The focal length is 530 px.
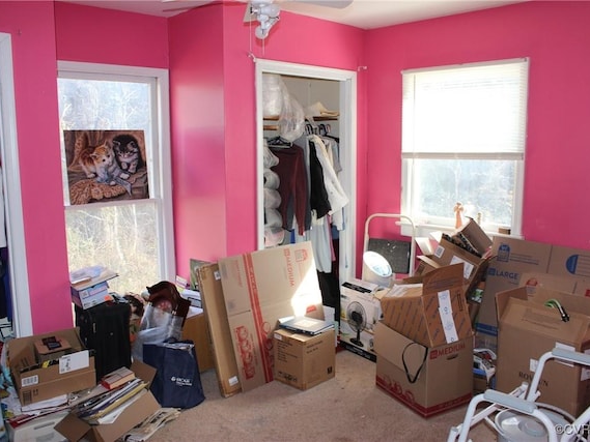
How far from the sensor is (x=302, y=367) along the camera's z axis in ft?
10.7

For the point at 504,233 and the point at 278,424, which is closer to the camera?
the point at 278,424

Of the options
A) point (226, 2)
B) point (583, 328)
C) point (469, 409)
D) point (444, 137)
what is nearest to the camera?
point (469, 409)

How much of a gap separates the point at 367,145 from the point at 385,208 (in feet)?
1.79

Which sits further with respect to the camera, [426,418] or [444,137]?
[444,137]

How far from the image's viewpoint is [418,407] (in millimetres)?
3005

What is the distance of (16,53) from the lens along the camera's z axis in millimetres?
2756

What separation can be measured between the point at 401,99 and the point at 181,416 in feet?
9.07

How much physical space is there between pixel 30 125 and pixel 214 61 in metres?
1.22

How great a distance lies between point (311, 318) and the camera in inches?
143

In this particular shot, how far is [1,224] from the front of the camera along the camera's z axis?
2871 mm

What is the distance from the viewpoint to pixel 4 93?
274cm

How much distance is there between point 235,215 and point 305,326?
0.88 meters

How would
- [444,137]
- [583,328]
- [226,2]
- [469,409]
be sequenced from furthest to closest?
[444,137] → [226,2] → [583,328] → [469,409]

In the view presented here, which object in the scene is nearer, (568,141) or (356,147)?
(568,141)

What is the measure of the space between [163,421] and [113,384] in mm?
346

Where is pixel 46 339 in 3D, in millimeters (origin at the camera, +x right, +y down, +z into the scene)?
(-1390, 660, 2943)

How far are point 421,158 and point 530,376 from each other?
1.82 meters

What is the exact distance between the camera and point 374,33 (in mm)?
4232

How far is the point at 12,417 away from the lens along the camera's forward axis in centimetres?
262

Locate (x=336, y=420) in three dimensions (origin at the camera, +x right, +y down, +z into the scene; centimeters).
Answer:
(23, 113, 299)

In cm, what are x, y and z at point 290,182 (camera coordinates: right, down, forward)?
(-3, -28, 389)

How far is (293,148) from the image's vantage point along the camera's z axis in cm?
400
